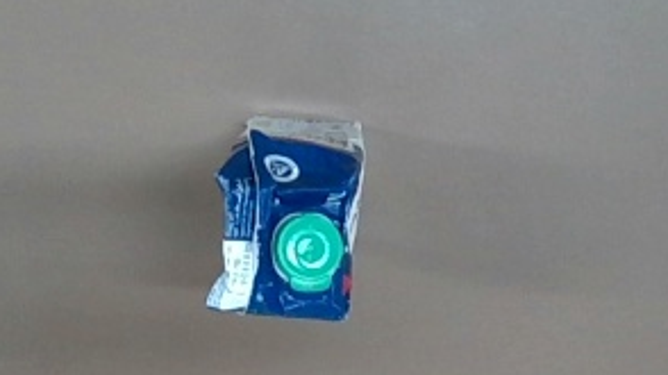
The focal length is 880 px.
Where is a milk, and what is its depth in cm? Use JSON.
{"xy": [294, 246], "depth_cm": 39.5}
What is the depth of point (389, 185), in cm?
59.2
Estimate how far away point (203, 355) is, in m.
0.624
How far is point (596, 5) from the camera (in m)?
0.561
